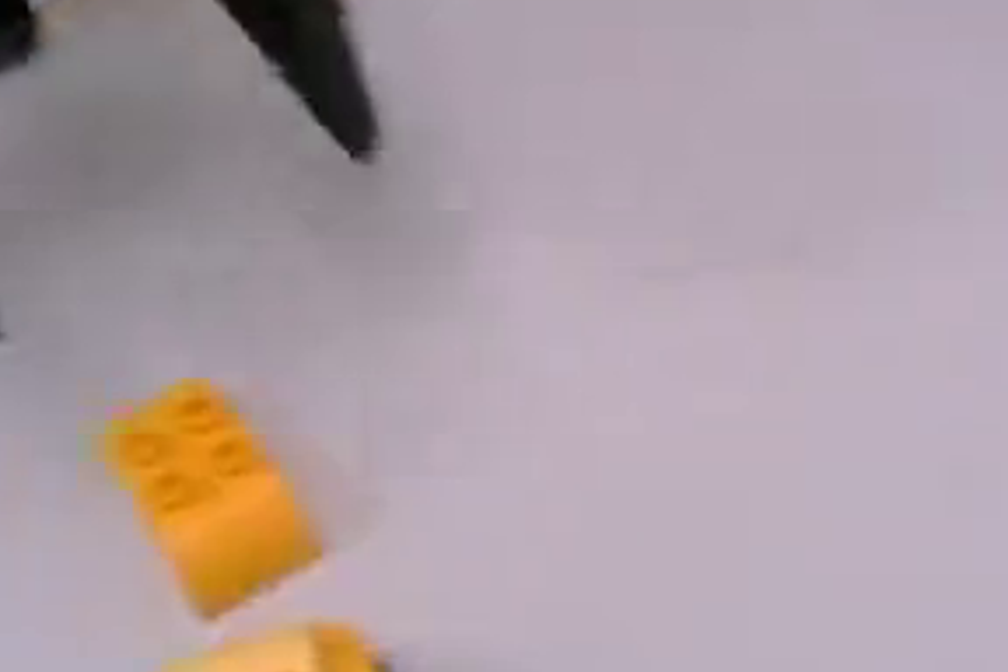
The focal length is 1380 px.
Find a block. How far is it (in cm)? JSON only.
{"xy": [218, 505], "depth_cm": 32.6}
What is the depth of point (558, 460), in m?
0.358
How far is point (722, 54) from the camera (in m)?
0.461
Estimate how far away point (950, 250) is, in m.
0.403
